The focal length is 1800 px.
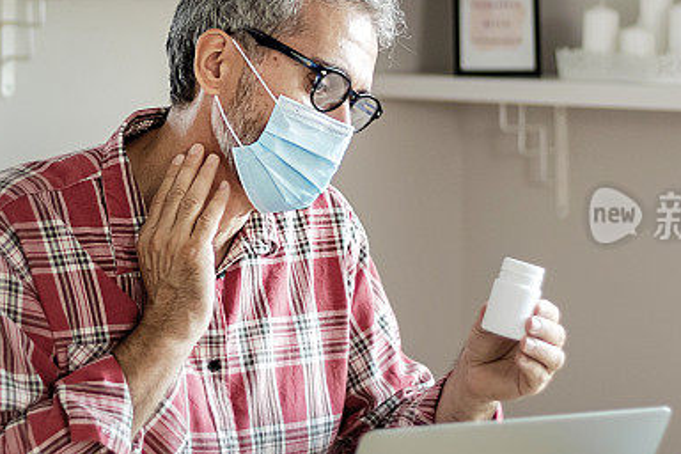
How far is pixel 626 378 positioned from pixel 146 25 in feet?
3.77

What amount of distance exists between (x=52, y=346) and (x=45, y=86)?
1.49 meters

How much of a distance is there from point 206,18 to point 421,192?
6.21 feet

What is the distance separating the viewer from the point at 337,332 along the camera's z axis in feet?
6.72

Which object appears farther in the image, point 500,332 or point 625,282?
point 625,282

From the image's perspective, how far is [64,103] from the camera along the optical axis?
3.24 meters

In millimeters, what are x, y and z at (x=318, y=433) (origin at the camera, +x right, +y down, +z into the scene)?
(-25, 229, 2000)

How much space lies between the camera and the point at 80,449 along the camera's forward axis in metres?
1.66

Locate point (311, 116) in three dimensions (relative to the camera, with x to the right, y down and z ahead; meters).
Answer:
(-0.03, -0.11, 1.86)

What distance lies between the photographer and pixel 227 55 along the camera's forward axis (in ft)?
6.12

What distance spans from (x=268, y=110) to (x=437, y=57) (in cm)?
194

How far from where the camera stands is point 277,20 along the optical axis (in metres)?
1.84

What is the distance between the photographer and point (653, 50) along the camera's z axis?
327cm

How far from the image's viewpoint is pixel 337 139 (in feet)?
6.15

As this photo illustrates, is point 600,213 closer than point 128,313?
No

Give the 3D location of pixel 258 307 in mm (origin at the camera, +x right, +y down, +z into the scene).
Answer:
(-91, 89, 1977)

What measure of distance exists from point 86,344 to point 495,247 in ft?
6.64

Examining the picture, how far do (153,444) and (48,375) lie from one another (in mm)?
139

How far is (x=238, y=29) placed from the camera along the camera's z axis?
6.09ft

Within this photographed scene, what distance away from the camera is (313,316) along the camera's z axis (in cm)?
203

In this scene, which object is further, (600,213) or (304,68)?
(600,213)
